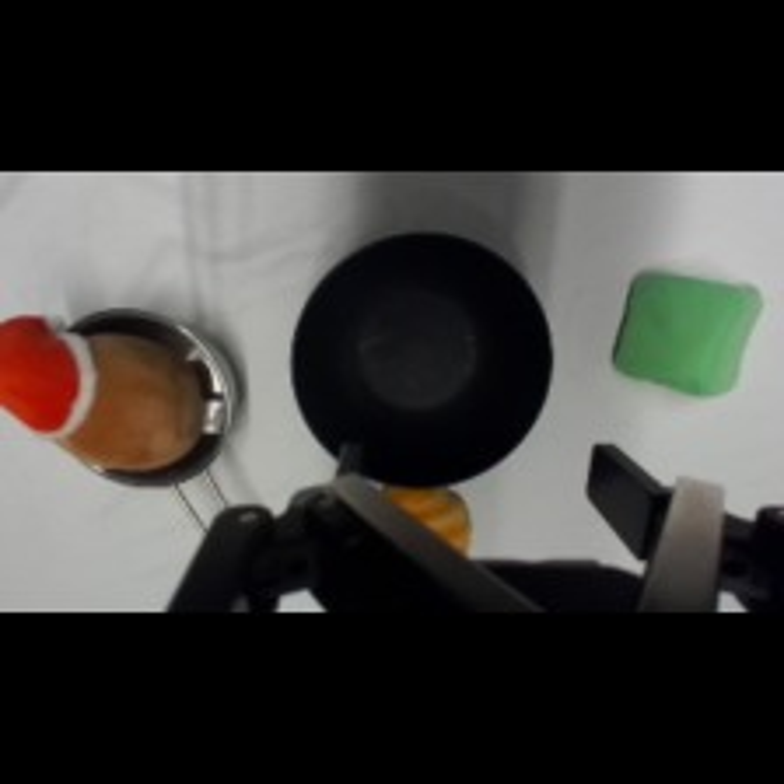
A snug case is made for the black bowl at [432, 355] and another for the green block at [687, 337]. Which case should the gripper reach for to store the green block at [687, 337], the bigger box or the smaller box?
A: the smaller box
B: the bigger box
A
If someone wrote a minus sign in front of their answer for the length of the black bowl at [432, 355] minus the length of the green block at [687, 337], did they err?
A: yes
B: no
A
